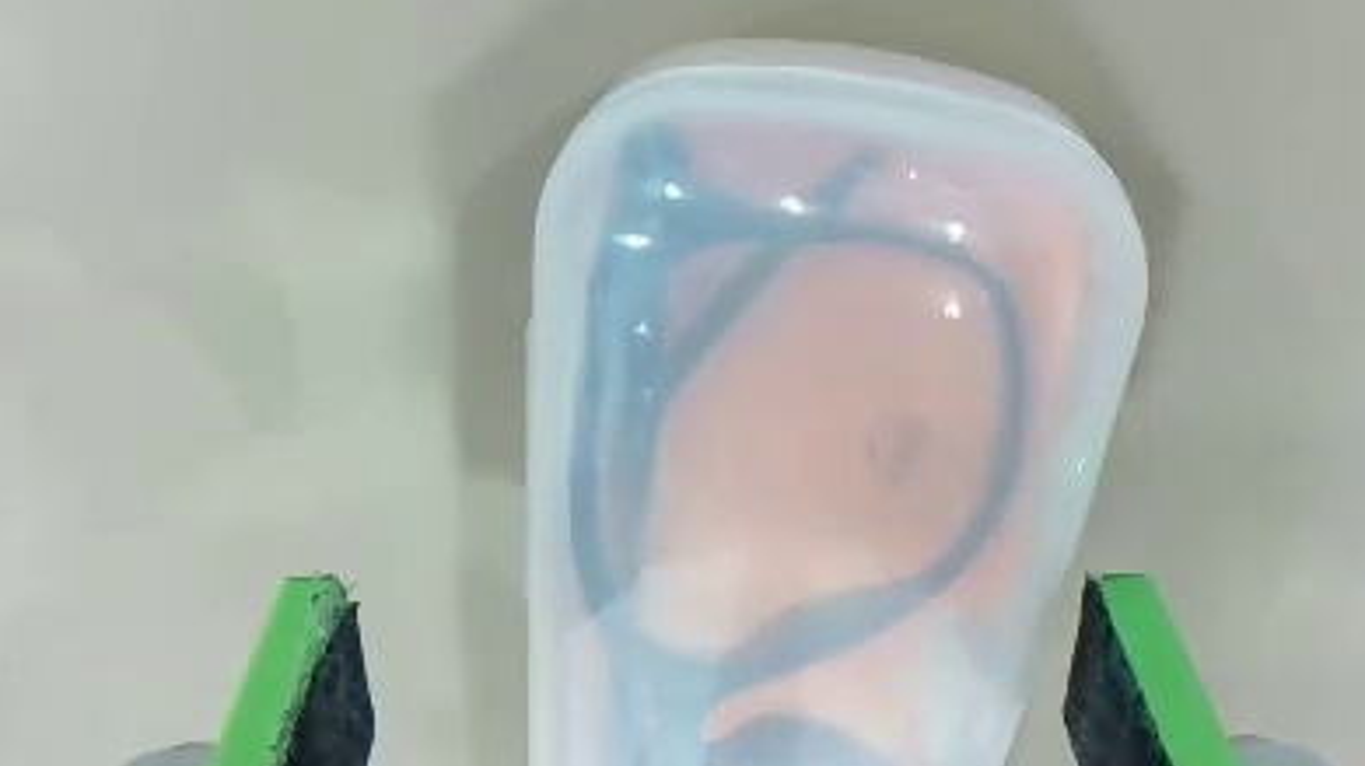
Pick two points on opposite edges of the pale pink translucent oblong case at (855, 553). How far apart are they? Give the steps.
Physical size ≈ 6.8 cm
Edges: (528, 533), (1069, 567)
Apparent size = √((1069 - 528)² + (567 - 533)²) = 542 px
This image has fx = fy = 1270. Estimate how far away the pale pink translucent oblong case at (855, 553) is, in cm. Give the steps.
Depth = focal length × physical size / apparent size = 1270 × 6.8 / 542 = 15.9 cm
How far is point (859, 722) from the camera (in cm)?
15.8
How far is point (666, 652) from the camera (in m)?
0.156
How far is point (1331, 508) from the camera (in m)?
0.158
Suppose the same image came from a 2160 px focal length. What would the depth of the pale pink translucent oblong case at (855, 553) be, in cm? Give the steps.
Depth = focal length × physical size / apparent size = 2160 × 6.8 / 542 = 27.1 cm
